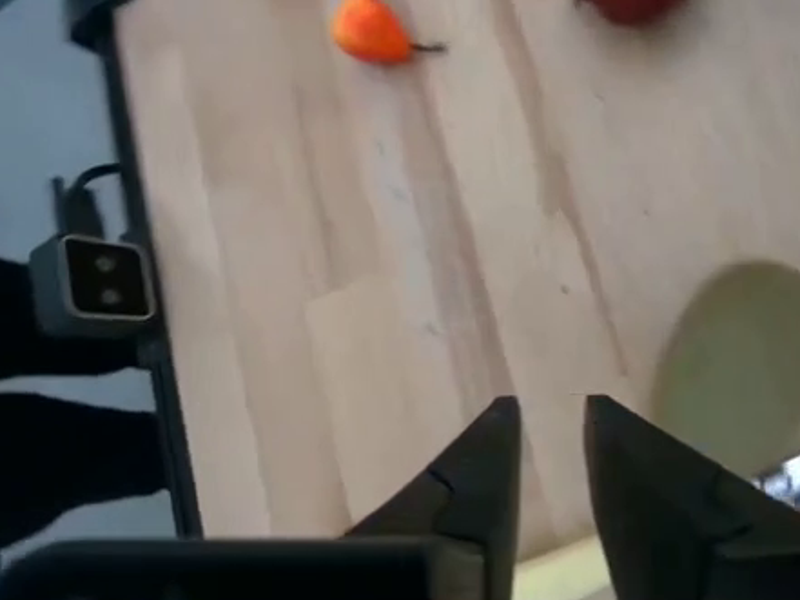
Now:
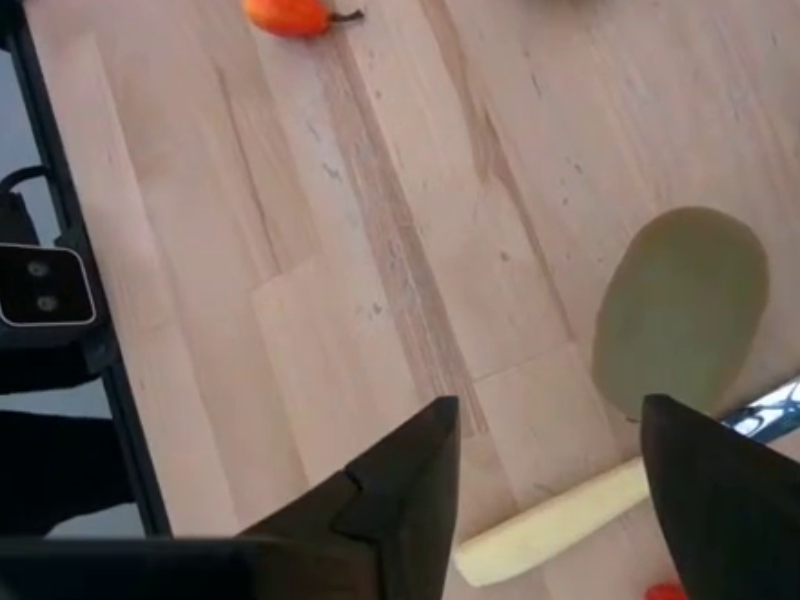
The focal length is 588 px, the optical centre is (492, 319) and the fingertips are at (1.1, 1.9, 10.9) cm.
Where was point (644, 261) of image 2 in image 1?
[709, 307]
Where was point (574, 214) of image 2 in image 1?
[638, 255]
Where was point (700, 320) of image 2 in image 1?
[766, 371]
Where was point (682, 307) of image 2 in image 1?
[749, 356]
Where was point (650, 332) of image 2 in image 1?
[714, 378]
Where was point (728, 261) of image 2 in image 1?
[793, 315]
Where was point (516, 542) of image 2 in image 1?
[553, 577]
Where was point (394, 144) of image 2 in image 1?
[462, 172]
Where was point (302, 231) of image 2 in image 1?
[362, 248]
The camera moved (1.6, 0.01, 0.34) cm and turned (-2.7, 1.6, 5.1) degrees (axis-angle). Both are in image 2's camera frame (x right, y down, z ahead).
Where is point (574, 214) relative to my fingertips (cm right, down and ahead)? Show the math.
Match in image 1: (638, 255)
Lens distortion: small
With the camera's turn undone = (638, 255) rotated by (2.7, -1.6, -5.1) degrees = (614, 215)
Shift in x = 614 − 574 = 40 px
Pixels from centre = 614 − 492 = 122 px
Depth = (focal length × move right − pixels from centre × move ahead) / shift = (588 × 1.6 − 122 × 0.34) / 40 = (940.8 − 41.48) / 40 = 899.32 / 40 = 22.5 cm
Right of the camera = (x − centre x) × depth / focal length = (574 − 492) × 22.5 / 588 = 3.1 cm
Down from the camera = (y − centre y) × depth / focal length = (214 − 319) × 22.5 / 588 = -4.0 cm
Offset = (right, down, depth) − fingertips = (3.1, -4.0, 22.5) − (1.1, 1.9, 10.9) = (2.0, -5.9, 11.6) cm
Would the fingertips close on that exact spot? no
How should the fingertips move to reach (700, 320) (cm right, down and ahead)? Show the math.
Match in image 1: (766, 371)
Lens distortion: small
With the camera's turn undone = (766, 371) rotated by (2.7, -1.6, -5.1) degrees = (748, 319)
Shift in x = 748 − 700 = 48 px
Pixels from centre = 748 − 492 = 256 px
Depth = (focal length × move right − pixels from centre × move ahead) / shift = (588 × 1.6 − 256 × 0.34) / 48 = (940.8 − 87.04) / 48 = 853.76 / 48 = 17.8 cm
Right of the camera = (x − centre x) × depth / focal length = (700 − 492) × 17.8 / 588 = 6.3 cm
Down from the camera = (y − centre y) × depth / focal length = (320 − 319) × 17.8 / 588 = 0.0 cm
Offset = (right, down, depth) − fingertips = (6.3, 0.0, 17.8) − (1.1, 1.9, 10.9) = (5.2, -1.9, 6.9) cm
Would the fingertips close on that exact spot? no
